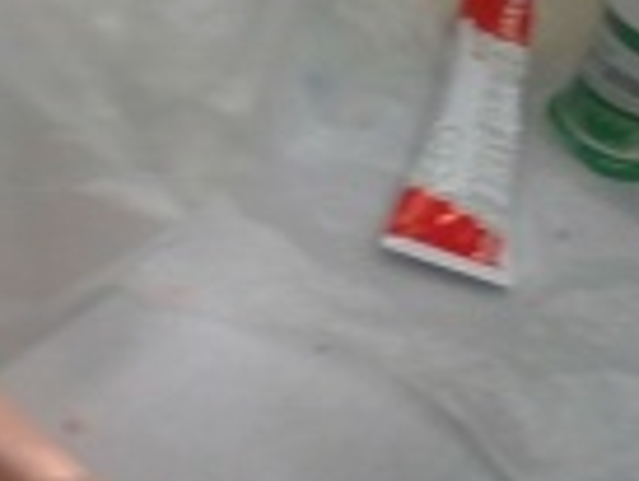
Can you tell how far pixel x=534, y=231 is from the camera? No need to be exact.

Roughly 27 centimetres.

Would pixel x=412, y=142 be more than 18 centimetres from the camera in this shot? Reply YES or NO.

YES.

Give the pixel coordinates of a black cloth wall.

Can't see any black cloth wall.

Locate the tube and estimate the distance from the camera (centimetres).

x=464, y=128, 28 centimetres

